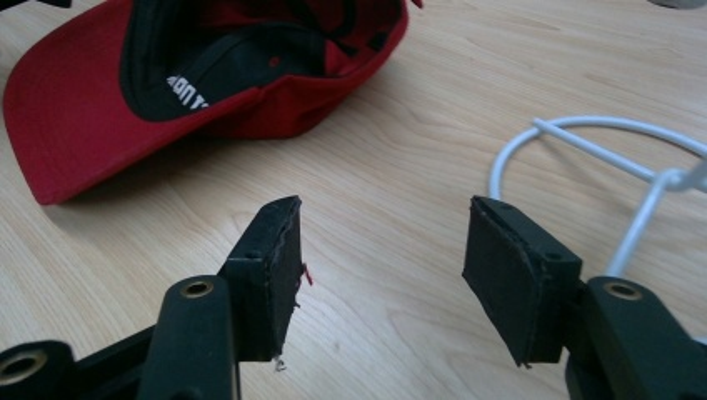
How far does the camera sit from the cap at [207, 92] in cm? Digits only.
23.9
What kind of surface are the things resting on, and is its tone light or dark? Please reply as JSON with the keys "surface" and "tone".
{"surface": "wood-grain tabletop", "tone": "light"}
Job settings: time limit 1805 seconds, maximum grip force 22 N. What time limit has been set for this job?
1805 seconds
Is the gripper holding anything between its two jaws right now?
No, there is nothing held between the jaws.
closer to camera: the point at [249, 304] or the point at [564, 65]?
point at [249, 304]
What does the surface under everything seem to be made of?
Light wood or wood-effect laminate
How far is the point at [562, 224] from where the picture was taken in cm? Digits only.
17.8
